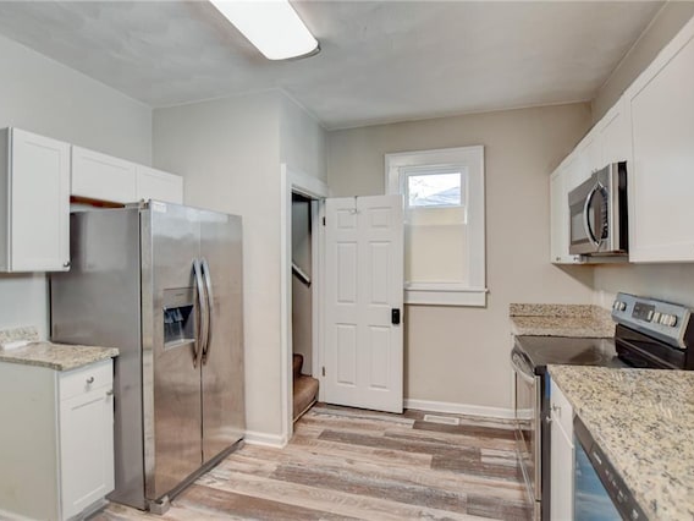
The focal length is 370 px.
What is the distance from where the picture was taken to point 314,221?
368 cm

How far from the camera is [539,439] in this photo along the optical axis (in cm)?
176

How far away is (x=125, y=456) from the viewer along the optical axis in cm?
210

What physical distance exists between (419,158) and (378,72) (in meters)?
1.09

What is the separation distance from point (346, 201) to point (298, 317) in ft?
4.38

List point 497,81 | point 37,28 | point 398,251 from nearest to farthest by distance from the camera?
1. point 37,28
2. point 497,81
3. point 398,251

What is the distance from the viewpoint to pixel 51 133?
7.77ft

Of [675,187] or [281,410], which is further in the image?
[281,410]

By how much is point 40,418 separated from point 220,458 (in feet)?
3.81

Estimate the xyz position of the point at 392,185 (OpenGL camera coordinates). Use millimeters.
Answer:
(449, 737, -3576)

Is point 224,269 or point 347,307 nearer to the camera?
point 224,269

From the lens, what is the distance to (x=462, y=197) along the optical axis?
3.44 m

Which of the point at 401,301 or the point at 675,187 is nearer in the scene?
the point at 675,187

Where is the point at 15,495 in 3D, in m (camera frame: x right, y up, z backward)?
(-1.74, -1.23, -1.92)

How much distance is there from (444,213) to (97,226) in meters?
2.76

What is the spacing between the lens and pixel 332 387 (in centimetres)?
358

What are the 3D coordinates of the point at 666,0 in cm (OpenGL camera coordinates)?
(162, 132, -185)

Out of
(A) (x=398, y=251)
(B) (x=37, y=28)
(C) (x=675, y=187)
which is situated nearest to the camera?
(C) (x=675, y=187)

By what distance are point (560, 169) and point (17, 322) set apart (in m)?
3.79

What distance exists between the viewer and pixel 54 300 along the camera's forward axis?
2264 millimetres

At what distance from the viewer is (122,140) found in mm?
2897

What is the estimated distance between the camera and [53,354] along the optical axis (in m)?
1.98

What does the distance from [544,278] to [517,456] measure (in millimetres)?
1468
